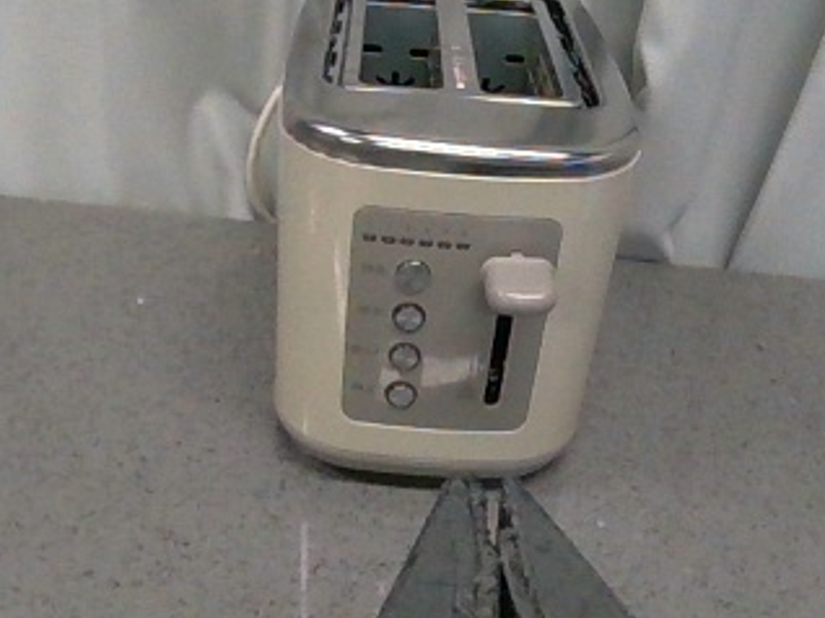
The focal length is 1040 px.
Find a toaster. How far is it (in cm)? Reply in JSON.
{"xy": [457, 157], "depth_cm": 39.6}
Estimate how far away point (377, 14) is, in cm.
54.2
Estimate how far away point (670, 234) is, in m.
0.691
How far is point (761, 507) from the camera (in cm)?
50.9
